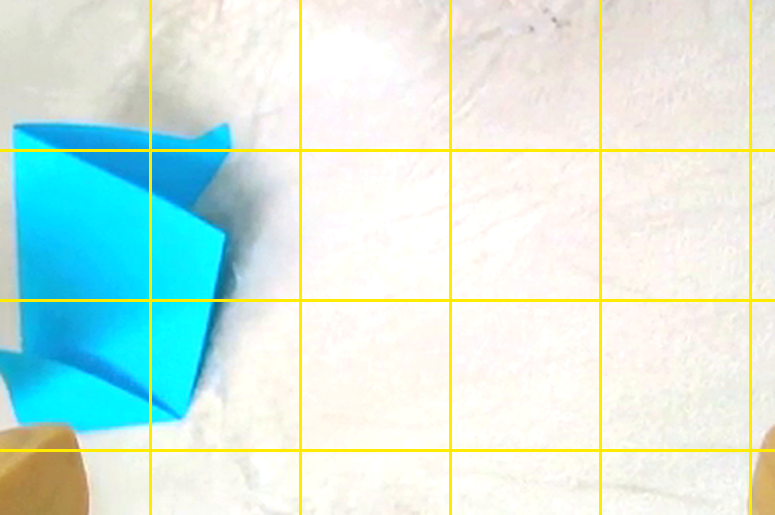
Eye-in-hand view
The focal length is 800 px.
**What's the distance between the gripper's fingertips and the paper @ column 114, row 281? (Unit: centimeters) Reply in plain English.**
The Euclidean distance from the gripper fingertips to the paper @ column 114, row 281 is 25.5 centimetres.

